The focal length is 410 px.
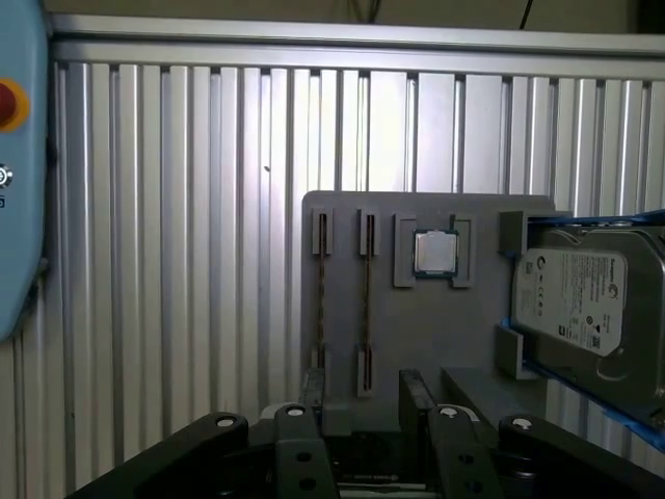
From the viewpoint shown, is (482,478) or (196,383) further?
(196,383)

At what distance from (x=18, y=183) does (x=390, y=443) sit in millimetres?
327

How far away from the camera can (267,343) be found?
33.8cm

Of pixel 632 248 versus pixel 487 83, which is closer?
pixel 632 248

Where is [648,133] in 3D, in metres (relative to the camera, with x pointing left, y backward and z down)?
(-0.265, -0.340, -0.101)

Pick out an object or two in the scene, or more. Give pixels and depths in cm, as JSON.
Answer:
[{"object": "gray tray", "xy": [344, 214], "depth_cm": 32.6}]

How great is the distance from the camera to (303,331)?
0.33 metres

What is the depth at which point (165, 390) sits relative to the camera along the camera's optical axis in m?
0.34

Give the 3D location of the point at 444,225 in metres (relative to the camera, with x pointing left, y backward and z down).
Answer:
(-0.088, -0.326, -0.023)

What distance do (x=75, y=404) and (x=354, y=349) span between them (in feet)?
0.78

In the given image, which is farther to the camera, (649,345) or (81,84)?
(81,84)

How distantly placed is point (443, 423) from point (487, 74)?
31.2 centimetres

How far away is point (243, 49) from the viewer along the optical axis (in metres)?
0.32

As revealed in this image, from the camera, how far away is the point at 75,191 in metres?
0.33

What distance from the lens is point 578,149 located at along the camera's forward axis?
33.8 centimetres

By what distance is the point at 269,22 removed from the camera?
1.052 ft

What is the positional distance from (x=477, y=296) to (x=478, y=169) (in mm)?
104

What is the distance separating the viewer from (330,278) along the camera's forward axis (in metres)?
0.33
